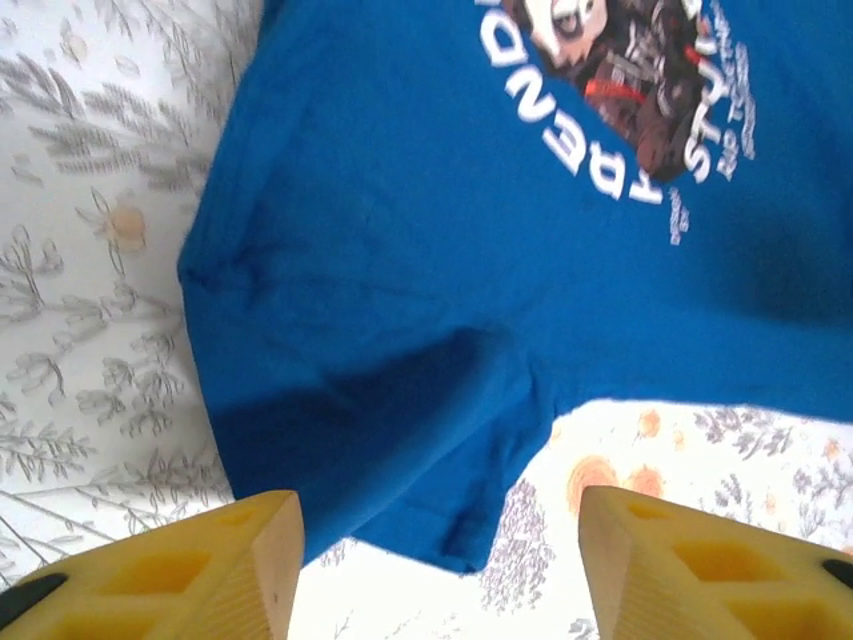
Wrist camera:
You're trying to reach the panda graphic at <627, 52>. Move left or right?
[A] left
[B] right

B

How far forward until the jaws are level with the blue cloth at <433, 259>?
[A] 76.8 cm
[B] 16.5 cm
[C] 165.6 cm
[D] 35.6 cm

B

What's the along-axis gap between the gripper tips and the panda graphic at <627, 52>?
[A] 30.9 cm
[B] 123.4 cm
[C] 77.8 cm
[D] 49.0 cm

A

